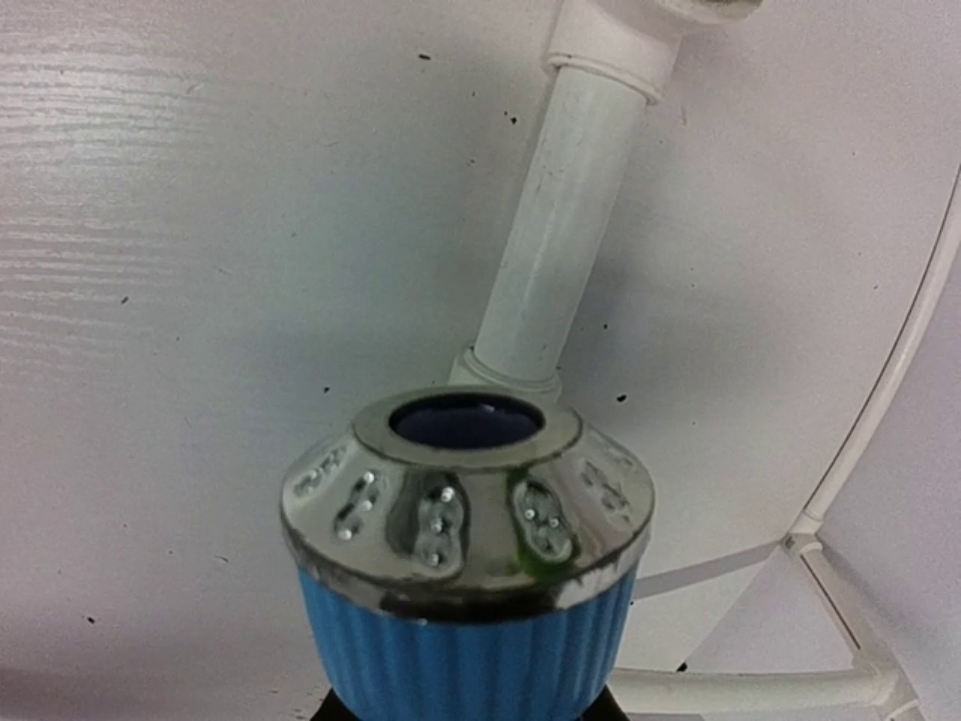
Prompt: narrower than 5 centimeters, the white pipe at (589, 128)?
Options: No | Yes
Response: Yes

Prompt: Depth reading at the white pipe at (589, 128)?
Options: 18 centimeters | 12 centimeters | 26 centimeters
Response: 12 centimeters

